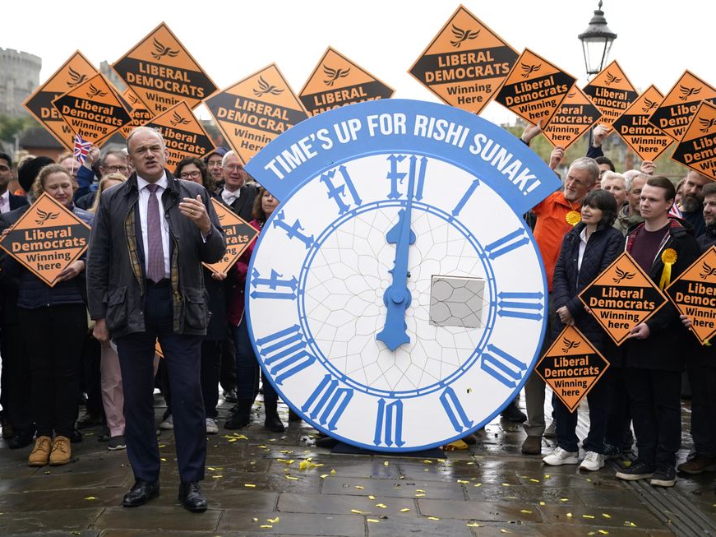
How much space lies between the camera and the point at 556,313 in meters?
6.99

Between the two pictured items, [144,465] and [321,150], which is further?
[321,150]

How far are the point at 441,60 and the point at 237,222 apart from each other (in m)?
2.30

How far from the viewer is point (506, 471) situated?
21.0 feet

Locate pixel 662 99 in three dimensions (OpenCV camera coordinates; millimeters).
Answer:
(2701, -1500, 8327)

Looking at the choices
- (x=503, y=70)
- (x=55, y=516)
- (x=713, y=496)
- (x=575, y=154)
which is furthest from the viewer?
(x=575, y=154)

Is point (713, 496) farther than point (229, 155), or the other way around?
point (229, 155)

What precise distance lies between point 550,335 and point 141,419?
124 inches

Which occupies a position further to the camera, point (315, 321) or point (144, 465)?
point (315, 321)

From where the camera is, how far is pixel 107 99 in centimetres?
842

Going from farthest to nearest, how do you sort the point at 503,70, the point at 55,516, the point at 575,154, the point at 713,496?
the point at 575,154 → the point at 503,70 → the point at 713,496 → the point at 55,516

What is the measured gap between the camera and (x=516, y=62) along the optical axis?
793 centimetres

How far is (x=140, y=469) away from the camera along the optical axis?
215 inches

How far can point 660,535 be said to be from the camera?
16.8ft

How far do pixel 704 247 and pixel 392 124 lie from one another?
7.81 ft

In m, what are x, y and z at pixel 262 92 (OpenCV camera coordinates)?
(-0.79, -1.47, 7.89)

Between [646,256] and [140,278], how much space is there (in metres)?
3.45

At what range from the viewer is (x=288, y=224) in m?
6.52

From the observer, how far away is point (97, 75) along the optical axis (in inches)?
331

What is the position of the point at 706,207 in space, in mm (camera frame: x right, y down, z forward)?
(2586, -451, 6969)

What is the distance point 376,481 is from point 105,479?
5.59ft

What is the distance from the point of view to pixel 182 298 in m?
5.35

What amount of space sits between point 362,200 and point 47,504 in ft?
9.15
